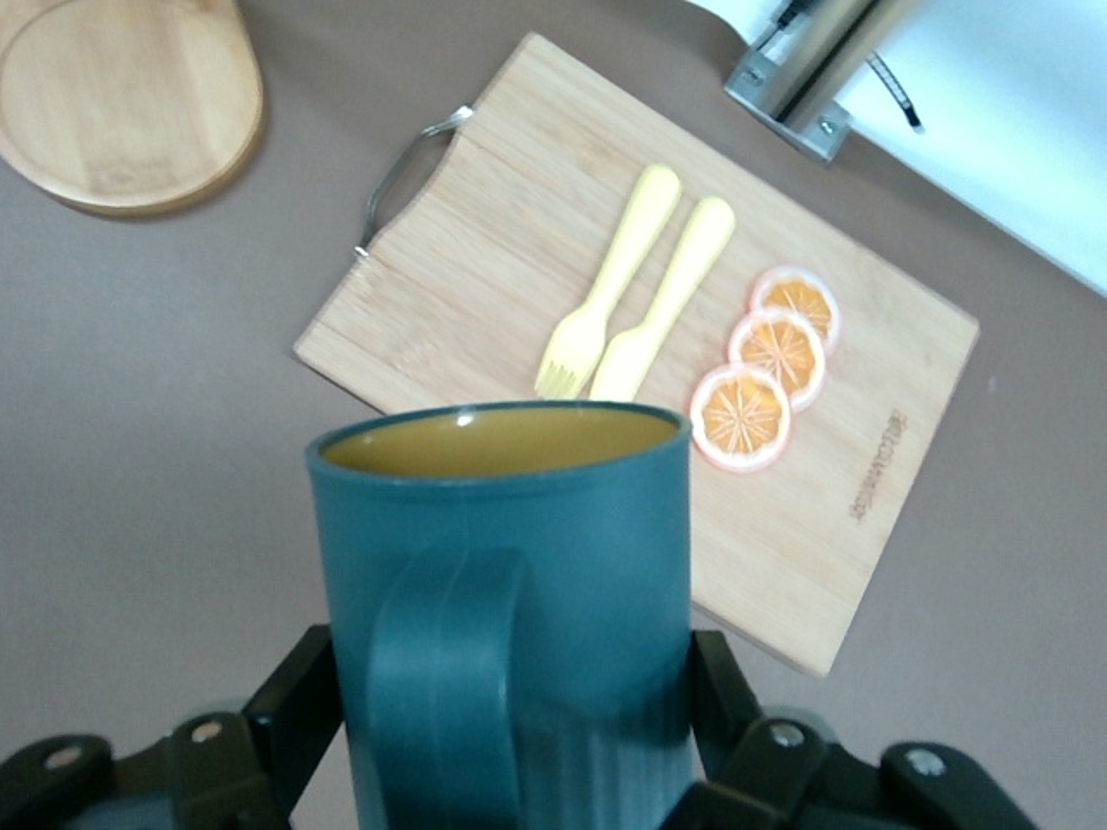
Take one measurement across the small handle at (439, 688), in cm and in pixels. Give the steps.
Real size ≈ 2.0 cm
Endpoints: (367, 686), (507, 690)
Size in pixels = √((507 - 367)² + (690 - 686)²) = 140 px
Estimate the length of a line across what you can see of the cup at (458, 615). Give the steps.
Real size ≈ 6.9 cm
Endpoints: (332, 616), (690, 615)
Size in pixels = √((690 - 332)² + (616 - 615)²) = 358 px
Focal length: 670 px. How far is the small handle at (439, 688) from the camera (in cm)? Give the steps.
Distance from the camera = focal length · real size / size in pixels = 670 · 2.0 / 140 = 9.6 cm
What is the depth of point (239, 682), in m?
0.321
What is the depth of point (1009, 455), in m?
0.419
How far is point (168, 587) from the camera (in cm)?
32.4
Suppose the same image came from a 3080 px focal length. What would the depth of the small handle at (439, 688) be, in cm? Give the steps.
Distance from the camera = focal length · real size / size in pixels = 3080 · 2.0 / 140 = 44.0 cm
